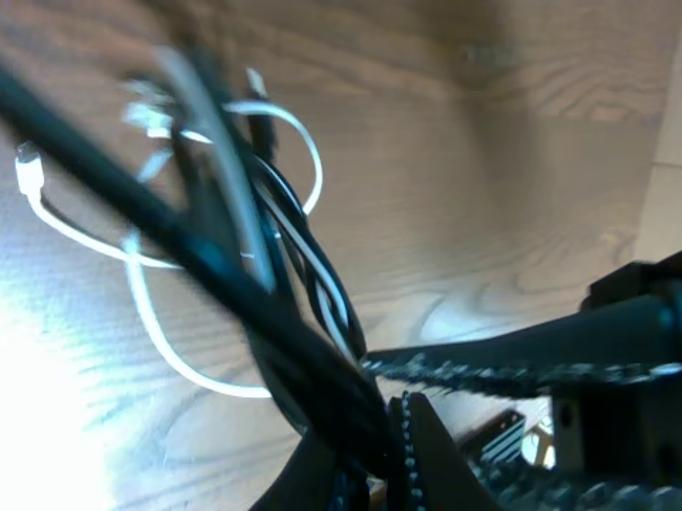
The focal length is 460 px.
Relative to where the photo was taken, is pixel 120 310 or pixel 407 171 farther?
pixel 407 171

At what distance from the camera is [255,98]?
279 mm

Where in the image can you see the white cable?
(213, 383)

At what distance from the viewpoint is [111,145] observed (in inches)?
9.42

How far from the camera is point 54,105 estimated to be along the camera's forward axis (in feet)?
0.726

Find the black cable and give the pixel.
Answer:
(294, 270)

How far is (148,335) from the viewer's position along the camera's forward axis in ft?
0.904

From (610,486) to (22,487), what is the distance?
11.19 inches

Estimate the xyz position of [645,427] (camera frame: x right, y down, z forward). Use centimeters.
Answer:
(8.1, 4.6, 11.5)

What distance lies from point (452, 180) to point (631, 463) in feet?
1.047

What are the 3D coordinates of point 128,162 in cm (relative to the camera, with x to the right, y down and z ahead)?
(-10.8, -4.8, 24.6)

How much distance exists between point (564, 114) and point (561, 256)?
189mm

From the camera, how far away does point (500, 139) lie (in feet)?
1.456

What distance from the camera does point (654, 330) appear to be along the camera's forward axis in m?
0.108

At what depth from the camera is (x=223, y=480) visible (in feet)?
1.100

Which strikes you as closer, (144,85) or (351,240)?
(144,85)

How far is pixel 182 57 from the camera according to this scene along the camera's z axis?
249 mm

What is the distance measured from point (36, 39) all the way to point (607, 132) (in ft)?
2.056

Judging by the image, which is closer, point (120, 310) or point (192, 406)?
point (120, 310)
